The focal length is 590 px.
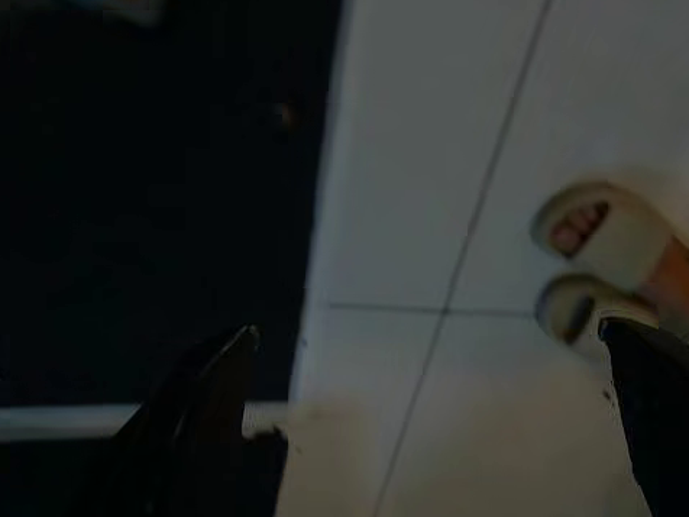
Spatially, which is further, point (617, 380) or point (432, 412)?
point (432, 412)

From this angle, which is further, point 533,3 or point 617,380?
point 533,3

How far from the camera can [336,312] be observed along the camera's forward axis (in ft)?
2.27

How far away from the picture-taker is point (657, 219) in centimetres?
65.1

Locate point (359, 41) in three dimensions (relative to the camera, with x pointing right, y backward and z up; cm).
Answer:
(1.4, -53.3, 19.8)

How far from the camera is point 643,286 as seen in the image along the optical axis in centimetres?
68.2

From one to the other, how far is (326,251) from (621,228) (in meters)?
0.33

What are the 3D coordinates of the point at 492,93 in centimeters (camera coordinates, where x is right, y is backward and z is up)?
(15.0, -58.4, 16.7)

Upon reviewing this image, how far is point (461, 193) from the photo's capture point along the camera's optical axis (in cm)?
63.6

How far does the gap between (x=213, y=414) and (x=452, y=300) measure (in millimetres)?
638

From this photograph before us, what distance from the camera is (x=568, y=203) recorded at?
0.64 m

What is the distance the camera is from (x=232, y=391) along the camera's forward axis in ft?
0.32

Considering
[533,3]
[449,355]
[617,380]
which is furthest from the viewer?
[449,355]

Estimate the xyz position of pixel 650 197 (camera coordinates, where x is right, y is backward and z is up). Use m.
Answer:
(0.354, -0.655, 0.070)

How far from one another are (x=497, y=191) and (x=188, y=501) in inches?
23.72

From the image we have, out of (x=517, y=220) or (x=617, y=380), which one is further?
(x=517, y=220)

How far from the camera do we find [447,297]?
705 millimetres

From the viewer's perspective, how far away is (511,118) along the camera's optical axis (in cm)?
59.9

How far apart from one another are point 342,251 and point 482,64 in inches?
9.52

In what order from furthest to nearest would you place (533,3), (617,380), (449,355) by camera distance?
(449,355) > (533,3) > (617,380)

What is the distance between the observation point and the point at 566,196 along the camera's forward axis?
64.1 cm

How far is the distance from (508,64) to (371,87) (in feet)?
0.46

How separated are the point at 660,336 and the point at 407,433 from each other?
769mm
